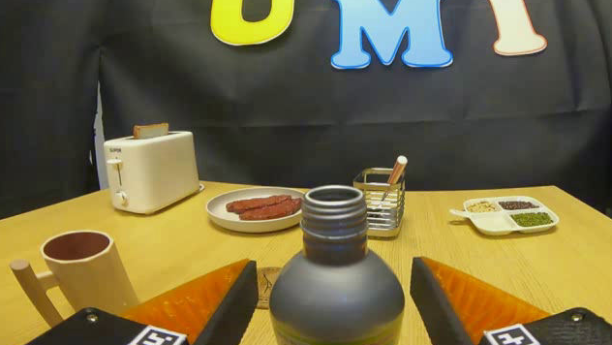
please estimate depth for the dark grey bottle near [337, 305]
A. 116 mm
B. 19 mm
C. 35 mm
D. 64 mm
A. 116 mm
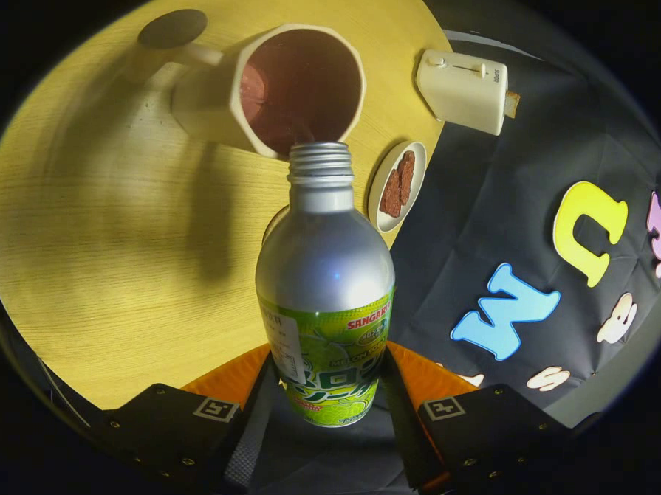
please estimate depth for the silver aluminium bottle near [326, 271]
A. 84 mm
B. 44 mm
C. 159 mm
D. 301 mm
A. 84 mm
